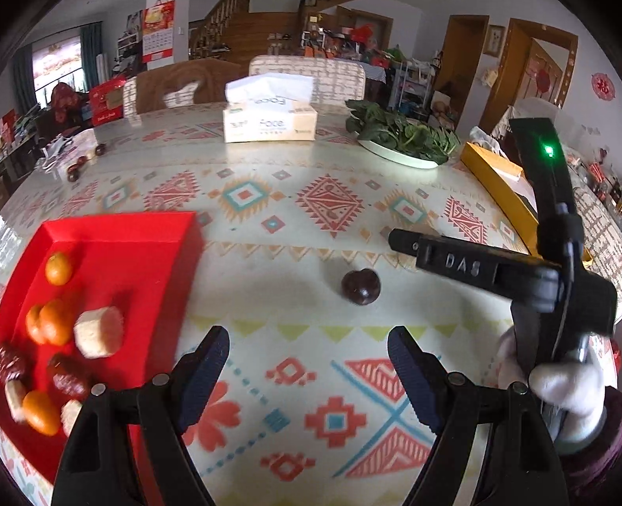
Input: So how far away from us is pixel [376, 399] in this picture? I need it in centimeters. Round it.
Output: I'd say 13 cm.
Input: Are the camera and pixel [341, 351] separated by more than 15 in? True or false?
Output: False
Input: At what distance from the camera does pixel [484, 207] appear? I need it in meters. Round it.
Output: Close to 0.31 m.
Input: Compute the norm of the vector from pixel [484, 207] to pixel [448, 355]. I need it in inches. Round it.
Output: It's about 11 in.
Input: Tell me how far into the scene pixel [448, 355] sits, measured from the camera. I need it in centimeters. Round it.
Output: It's 15 cm away.
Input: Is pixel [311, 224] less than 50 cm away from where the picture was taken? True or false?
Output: True
